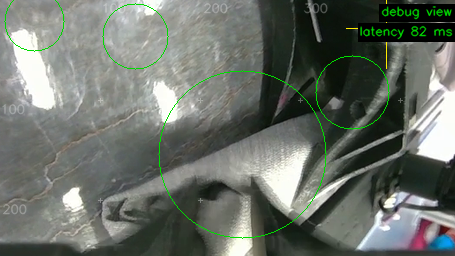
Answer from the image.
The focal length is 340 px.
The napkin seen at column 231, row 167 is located 33 mm from the end effector's fingertips.
